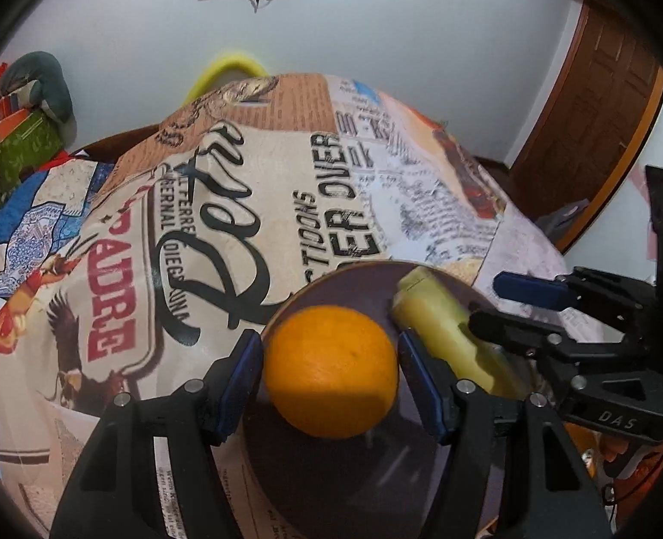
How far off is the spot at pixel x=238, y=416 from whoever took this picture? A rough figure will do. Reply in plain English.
8 centimetres, roughly.

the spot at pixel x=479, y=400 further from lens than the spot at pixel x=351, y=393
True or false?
false

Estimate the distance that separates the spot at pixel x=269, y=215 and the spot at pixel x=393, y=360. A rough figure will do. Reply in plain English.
Around 17 centimetres.

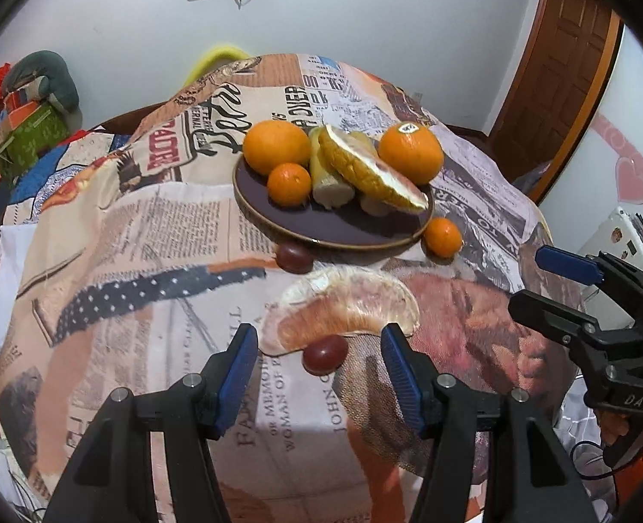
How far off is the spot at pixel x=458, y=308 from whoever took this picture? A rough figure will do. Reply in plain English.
18 centimetres, roughly.

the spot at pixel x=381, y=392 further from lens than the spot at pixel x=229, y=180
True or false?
false

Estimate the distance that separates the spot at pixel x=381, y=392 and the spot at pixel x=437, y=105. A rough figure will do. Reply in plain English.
Around 211 centimetres.

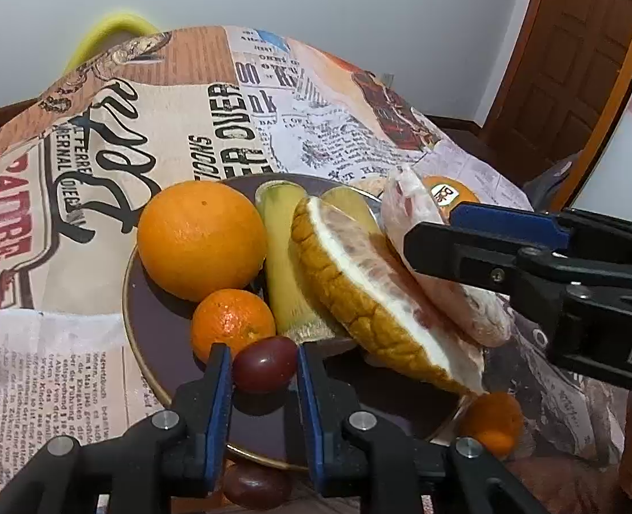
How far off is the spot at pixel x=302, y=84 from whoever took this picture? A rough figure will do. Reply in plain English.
46 centimetres, roughly.

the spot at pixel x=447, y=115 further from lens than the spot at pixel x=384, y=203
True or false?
true

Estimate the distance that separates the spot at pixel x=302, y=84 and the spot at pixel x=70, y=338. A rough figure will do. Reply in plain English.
Around 44 centimetres.

